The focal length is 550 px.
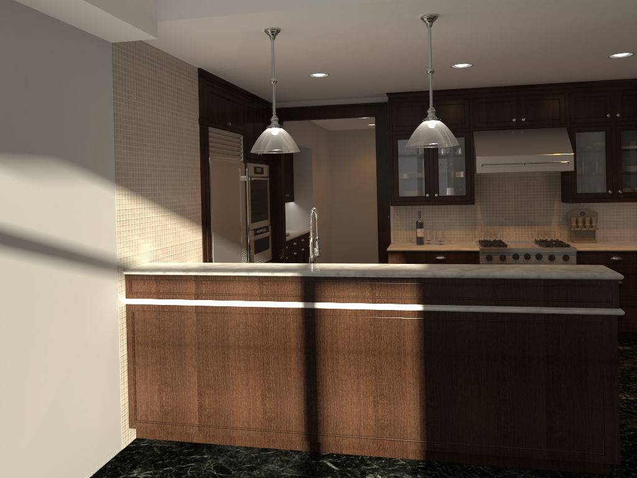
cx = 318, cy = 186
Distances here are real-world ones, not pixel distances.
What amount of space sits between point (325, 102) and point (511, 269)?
12.8ft

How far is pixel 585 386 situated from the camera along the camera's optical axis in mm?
2900

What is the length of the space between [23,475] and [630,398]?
3881 millimetres

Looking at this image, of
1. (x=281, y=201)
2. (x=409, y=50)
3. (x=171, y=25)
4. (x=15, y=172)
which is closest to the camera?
(x=15, y=172)

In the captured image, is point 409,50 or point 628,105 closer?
point 409,50

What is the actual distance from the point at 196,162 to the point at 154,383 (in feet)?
5.93

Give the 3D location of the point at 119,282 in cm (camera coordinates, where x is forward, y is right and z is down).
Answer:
(337, -122, 59)

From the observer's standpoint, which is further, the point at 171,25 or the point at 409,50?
the point at 409,50

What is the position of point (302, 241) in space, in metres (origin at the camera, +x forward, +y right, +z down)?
(7.97, -0.23, 0.79)

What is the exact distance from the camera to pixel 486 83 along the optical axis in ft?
18.4

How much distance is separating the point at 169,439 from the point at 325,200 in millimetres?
6368

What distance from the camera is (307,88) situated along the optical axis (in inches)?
224

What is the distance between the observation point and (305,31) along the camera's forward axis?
3573mm

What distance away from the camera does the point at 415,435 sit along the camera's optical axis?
10.1ft

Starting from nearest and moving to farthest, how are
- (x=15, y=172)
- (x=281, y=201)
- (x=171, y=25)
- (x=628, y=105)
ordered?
(x=15, y=172)
(x=171, y=25)
(x=628, y=105)
(x=281, y=201)

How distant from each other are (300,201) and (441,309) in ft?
18.8

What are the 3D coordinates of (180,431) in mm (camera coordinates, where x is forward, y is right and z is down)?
(3367, -845, 1495)

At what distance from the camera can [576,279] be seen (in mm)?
2887

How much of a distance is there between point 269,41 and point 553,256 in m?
3.50

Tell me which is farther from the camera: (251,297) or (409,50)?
(409,50)

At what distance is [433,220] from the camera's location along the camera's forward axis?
6.29 metres

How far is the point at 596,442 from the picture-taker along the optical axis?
9.48ft

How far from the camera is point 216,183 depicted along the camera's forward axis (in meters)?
4.90
